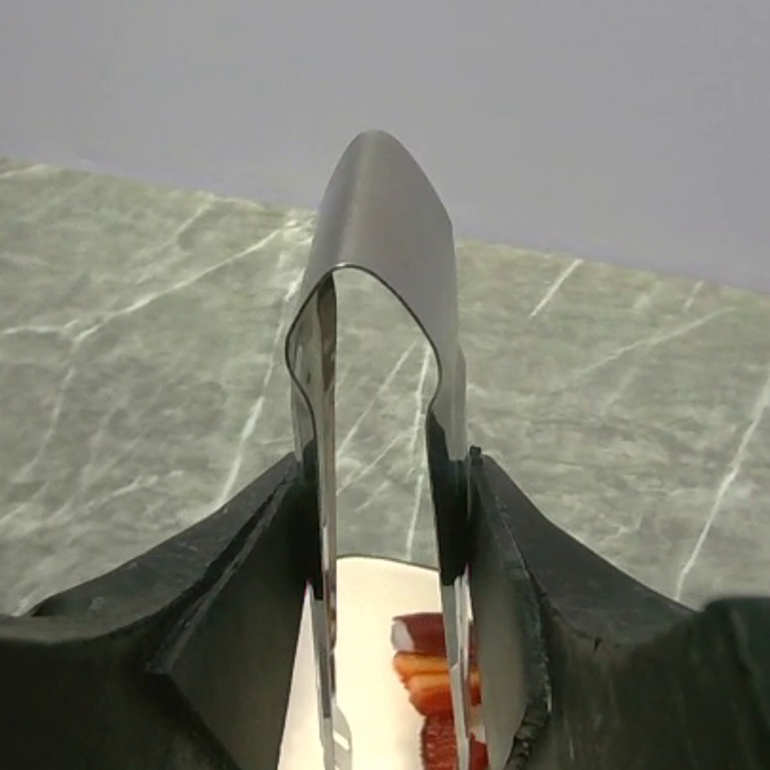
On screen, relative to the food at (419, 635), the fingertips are higher.
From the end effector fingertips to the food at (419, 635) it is 21cm.
